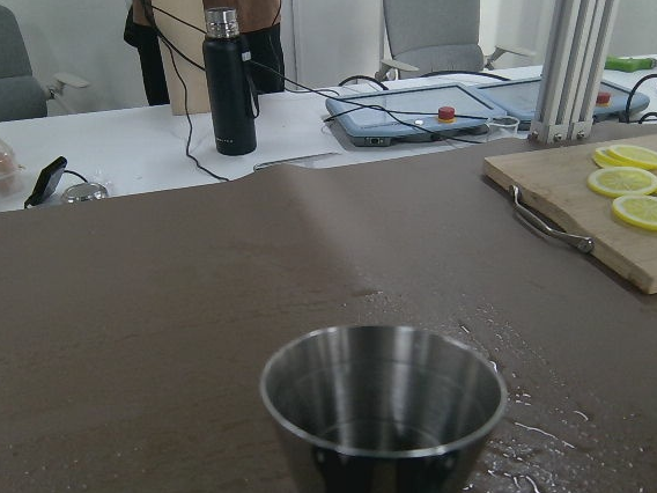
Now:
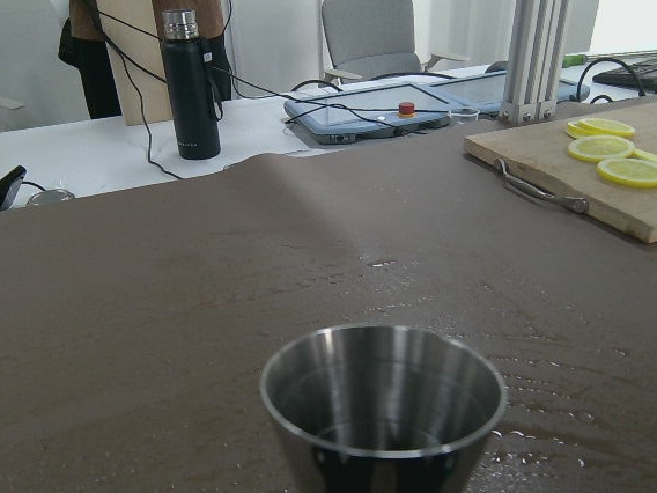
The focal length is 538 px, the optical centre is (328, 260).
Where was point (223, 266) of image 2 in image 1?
[214, 283]
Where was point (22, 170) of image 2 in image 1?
[63, 161]
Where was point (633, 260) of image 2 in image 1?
[627, 312]
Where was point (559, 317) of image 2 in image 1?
[529, 370]
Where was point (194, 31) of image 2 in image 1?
[235, 30]
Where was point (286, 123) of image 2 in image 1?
[325, 120]
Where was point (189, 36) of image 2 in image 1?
[229, 35]
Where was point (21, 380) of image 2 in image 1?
[9, 383]
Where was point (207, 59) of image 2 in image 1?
[246, 58]
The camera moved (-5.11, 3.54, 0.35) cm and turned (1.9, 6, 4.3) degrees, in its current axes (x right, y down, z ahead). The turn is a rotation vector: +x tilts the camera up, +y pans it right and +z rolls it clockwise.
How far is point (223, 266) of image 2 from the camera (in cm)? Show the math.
Match in image 1: (214, 283)
Lens distortion: small
Without the rotation = (214, 283) rotated by (-1.9, -6, -4.3) degrees = (156, 313)
Shift in x = 156 - 223 = -67 px
Pixels from centre = 156 - 328 = -172 px
Depth = (focal length × move right - pixels from centre × move ahead) / shift = (538 × (-5.11) - (-172) × 0.35) / (-67) = (-2749.18 - (-60.2)) / (-67) = -2688.98 / (-67) = 40.1 cm
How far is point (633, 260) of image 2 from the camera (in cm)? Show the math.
Match in image 1: (627, 312)
Lens distortion: small
Without the rotation = (627, 312) rotated by (-1.9, -6, -4.3) degrees = (561, 308)
Shift in x = 561 - 633 = -72 px
Pixels from centre = 561 - 328 = 233 px
Depth = (focal length × move right - pixels from centre × move ahead) / shift = (538 × (-5.11) - 233 × 0.35) / (-72) = (-2749.18 - 81.55) / (-72) = -2830.73 / (-72) = 39.3 cm
